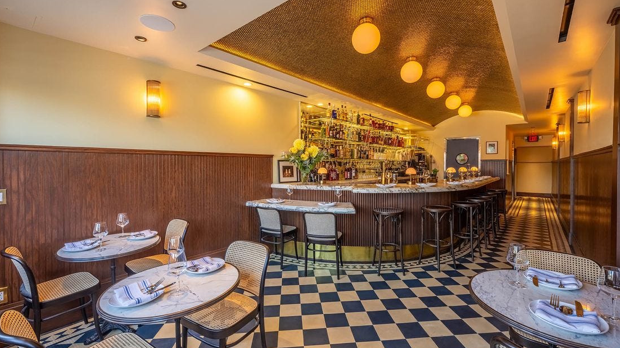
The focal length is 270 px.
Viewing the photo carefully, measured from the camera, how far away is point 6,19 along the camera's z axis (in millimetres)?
2465

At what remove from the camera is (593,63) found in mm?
3671

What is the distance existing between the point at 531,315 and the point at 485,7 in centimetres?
326

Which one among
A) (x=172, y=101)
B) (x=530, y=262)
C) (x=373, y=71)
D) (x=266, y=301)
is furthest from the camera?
(x=373, y=71)

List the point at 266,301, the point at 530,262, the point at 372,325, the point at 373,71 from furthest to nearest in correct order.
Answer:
the point at 373,71
the point at 266,301
the point at 372,325
the point at 530,262

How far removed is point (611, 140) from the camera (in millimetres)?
2820

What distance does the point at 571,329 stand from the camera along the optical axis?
1193 millimetres

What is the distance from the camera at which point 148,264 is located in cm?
295

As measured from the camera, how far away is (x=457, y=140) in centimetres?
981

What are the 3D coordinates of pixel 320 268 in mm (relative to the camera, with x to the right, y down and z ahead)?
(155, 1442, 4186)

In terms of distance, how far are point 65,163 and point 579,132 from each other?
25.8ft

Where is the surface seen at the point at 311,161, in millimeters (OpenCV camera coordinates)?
(20, -221, 4824)

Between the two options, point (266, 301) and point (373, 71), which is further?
point (373, 71)

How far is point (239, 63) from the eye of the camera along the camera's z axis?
3.62 meters

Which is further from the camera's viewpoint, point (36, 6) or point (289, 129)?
point (289, 129)

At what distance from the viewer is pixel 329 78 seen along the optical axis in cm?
473

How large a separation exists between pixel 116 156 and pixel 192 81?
1.49 metres

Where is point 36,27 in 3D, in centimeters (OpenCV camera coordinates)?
(-266, -143, 261)

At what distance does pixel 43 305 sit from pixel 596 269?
13.6ft

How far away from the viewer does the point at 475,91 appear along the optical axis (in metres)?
6.71

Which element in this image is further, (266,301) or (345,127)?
(345,127)

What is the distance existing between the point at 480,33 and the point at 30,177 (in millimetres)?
5574

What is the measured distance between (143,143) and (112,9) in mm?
1615
